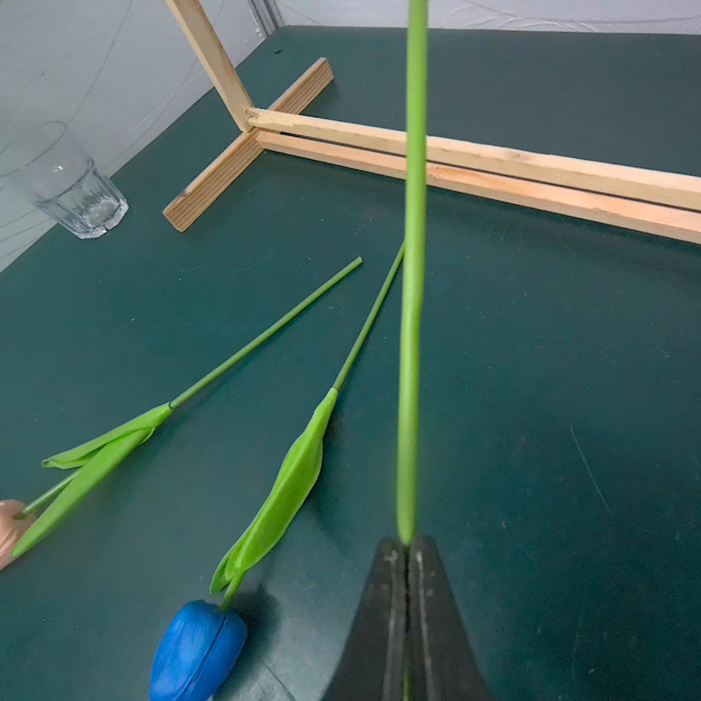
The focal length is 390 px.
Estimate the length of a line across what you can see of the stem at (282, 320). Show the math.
Real size ≈ 18.3 cm
Edges: (170, 407), (362, 259)
Size in the image = √((362 − 170)² + (407 − 259)²) = 242 px
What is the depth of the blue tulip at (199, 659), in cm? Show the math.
Real size ≈ 3.5 cm
Edges: (160, 640), (228, 674)
Size in the image = √((228 − 160)² + (674 − 640)²) = 76 px
Depth = focal length × real size ÷ size in the image = 390 × 3.5 ÷ 76 = 18.0 cm
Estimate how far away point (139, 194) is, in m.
0.493
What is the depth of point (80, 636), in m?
0.228
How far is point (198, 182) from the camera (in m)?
0.413
